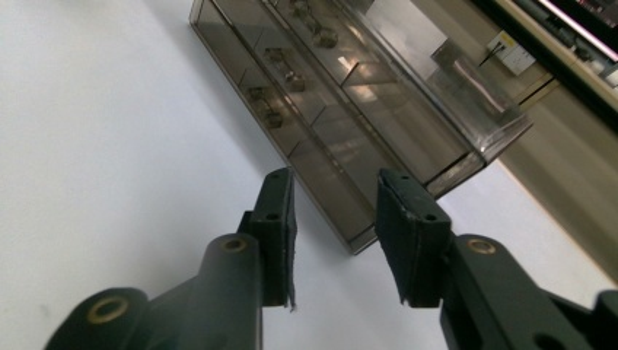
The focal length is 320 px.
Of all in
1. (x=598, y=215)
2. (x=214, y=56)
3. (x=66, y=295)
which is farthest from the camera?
(x=598, y=215)

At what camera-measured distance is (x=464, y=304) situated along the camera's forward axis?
0.217 feet

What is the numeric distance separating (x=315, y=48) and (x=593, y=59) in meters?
1.644

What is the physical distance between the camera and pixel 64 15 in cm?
20.9

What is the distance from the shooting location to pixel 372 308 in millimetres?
188

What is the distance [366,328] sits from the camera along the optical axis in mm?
179

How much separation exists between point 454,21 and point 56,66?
1.457 m

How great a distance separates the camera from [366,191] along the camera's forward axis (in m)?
0.185

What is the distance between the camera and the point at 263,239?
75 mm

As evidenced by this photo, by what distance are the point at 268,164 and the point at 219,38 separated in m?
0.109

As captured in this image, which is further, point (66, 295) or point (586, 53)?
point (586, 53)

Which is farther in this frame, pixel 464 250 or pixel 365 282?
pixel 365 282

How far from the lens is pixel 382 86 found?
0.165m

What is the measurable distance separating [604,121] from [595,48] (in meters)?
0.429

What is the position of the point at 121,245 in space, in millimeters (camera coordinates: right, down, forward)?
(-86, 33, 145)

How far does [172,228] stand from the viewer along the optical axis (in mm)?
161

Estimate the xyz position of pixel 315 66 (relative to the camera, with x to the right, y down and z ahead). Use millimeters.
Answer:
(4, -64, 189)

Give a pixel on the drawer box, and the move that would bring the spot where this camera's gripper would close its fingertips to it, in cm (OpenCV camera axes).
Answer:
[350, 94], offset (1.5, -5.2, 6.6)
